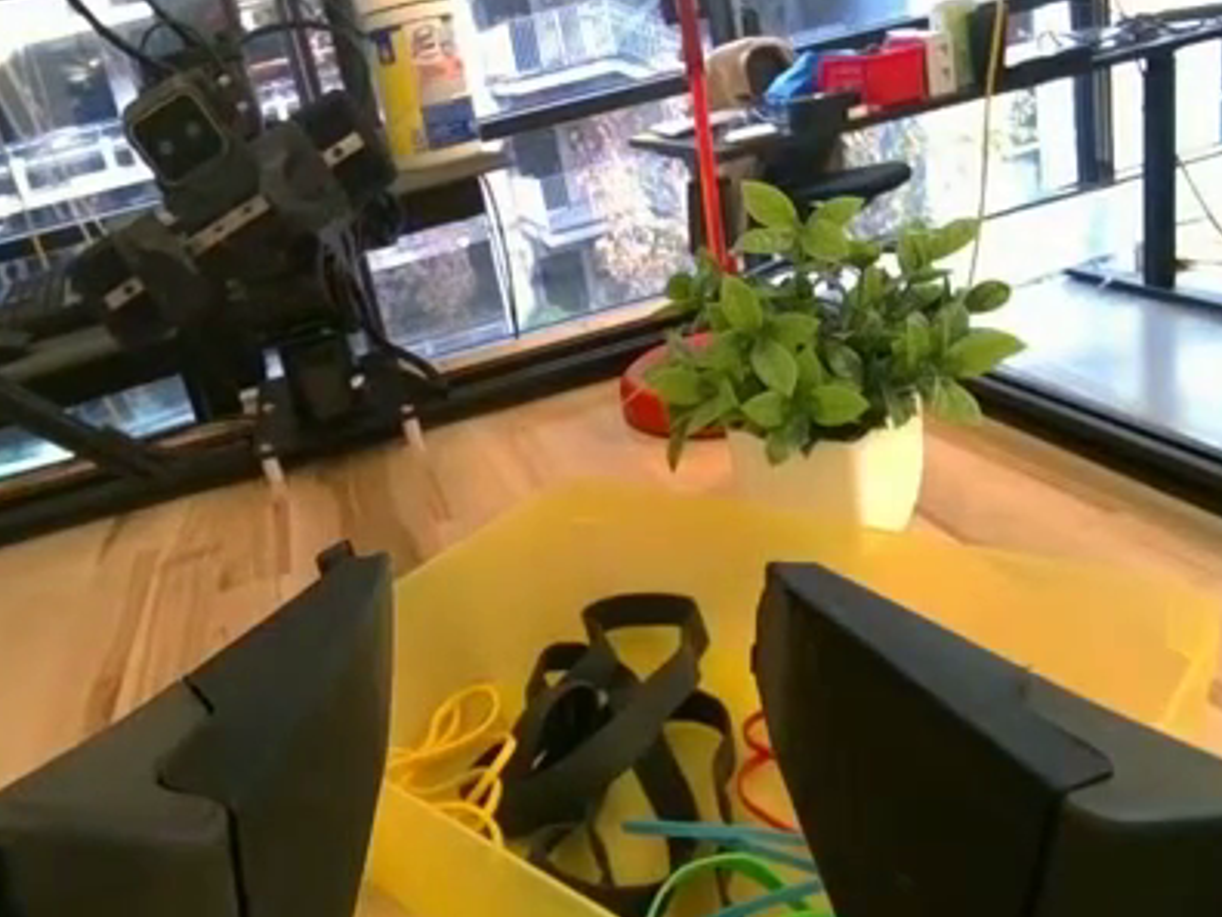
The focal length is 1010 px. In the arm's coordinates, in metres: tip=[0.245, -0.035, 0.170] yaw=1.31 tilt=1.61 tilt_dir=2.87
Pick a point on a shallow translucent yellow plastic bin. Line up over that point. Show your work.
Shallow translucent yellow plastic bin: pixel (1112, 631)
Where the gripper would land: below the image
Gap right in the image ~ 0.155 m
Gap up in the image ~ 0.180 m
Image right, in the arm's axes = (cos(yaw), sin(yaw)) = (cos(1.31), sin(1.31)) = (0.258, 0.966)
Image up, in the arm's axes = (-sin(yaw), cos(yaw)) = (-0.966, 0.258)
Move = gap right * image right + gap up * image up = 0.155 * (0.258, 0.966) + 0.180 * (-0.966, 0.258) = (-0.134, 0.196) m
New position = tip + move = (0.245, -0.035) + (-0.134, 0.196) = (0.111, 0.161) m
Distance to move = sqrt((-0.134)**2 + 0.196**2) = 0.237 m
Already lined up (within 0.02 m)? 0.237 >= 0.02, so no
